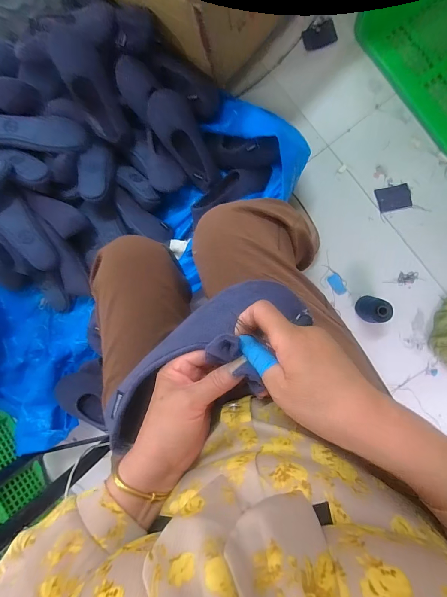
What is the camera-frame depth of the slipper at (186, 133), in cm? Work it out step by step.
Edges: (153, 92), (215, 181)
True size parallel to the image plane: about 27.2 cm
Size in the image = sqrt((215 - 153)^2 + (181 - 92)^2) = 108 px
Focal length: about 300 px
Distance = focal length * true size / size in the image = 300 * 27.2 / 108 = 75.6 cm
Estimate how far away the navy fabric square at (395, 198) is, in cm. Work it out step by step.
Edges: (376, 202), (411, 194)
True size parallel to the image plane: about 8.9 cm
Size in the image = sqrt((411 - 376)^2 + (202 - 194)^2) = 36 px
Distance = focal length * true size / size in the image = 300 * 8.9 / 36 = 74.2 cm
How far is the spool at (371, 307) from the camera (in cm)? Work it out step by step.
Edges: (354, 309), (393, 309)
True size parallel to the image plane: about 9.2 cm
Size in the image = 393 - 354 = 39 px
Distance = focal length * true size / size in the image = 300 * 9.2 / 39 = 70.8 cm
